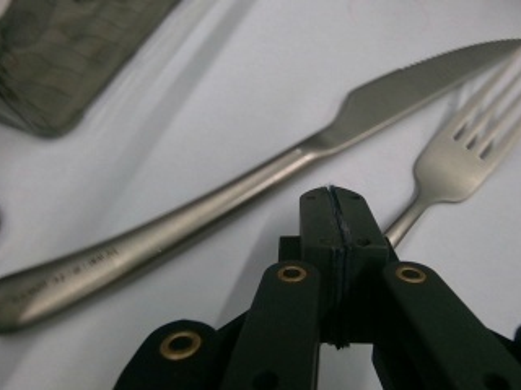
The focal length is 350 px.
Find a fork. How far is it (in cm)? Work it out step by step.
Position in the image: (464, 151)
Edges: (441, 130), (489, 174)
Span in pixels = sqrt((489 - 441)^2 + (174 - 130)^2) = 65 px
Physical span ≈ 2.4 cm
Distance from the camera = focal length * physical span / span in pixels = 350 * 2.4 / 65 = 12.9 cm
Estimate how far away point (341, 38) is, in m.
0.160
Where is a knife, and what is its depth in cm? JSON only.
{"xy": [38, 291], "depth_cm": 9.8}
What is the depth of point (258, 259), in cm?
10.9
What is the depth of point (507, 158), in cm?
13.3
